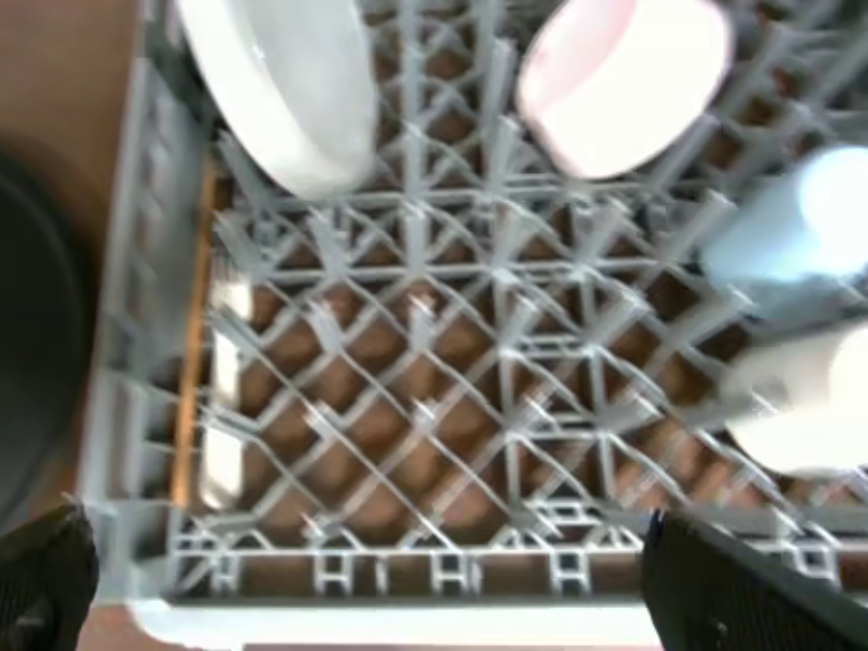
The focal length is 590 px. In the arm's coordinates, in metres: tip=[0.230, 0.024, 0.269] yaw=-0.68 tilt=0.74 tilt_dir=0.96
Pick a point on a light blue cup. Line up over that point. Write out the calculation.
Light blue cup: pixel (838, 208)
Going straight down, the gripper lands at: (402, 521)
Gap right in the picture ≈ 0.215 m
Gap up in the picture ≈ 0.146 m
Picture right, in the arm's axes = (cos(yaw), sin(yaw)) = (cos(-0.68), sin(-0.68)) = (0.778, -0.629)
Picture up, in the arm's axes = (-sin(yaw), cos(yaw)) = (0.629, 0.778)
Move = gap right · picture right + gap up · picture up = 0.215 · (0.778, -0.629) + 0.146 · (0.629, 0.778) = (0.259, -0.022) m
Goal = tip + move = (0.230, 0.024) + (0.259, -0.022) = (0.489, 0.002) m
Distance to move = √(0.259² + (-0.022)²) = 0.260 m
Already lined up (within 0.02 m)? 0.260 ≥ 0.02, so no
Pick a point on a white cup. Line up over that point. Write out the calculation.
White cup: pixel (838, 398)
Going straight down, the gripper lands at: (402, 521)
Gap right in the picture ≈ 0.203 m
Gap up in the picture ≈ 0.055 m
Picture right, in the arm's axes = (cos(yaw), sin(yaw)) = (cos(-0.68), sin(-0.68)) = (0.778, -0.629)
Picture up, in the arm's axes = (-sin(yaw), cos(yaw)) = (0.629, 0.778)
Move = gap right · picture right + gap up · picture up = 0.203 · (0.778, -0.629) + 0.055 · (0.629, 0.778) = (0.193, -0.085) m
Goal = tip + move = (0.230, 0.024) + (0.193, -0.085) = (0.423, -0.061) m
Distance to move = √(0.193² + (-0.085)²) = 0.211 m
Already lined up (within 0.02 m)? 0.211 ≥ 0.02, so no
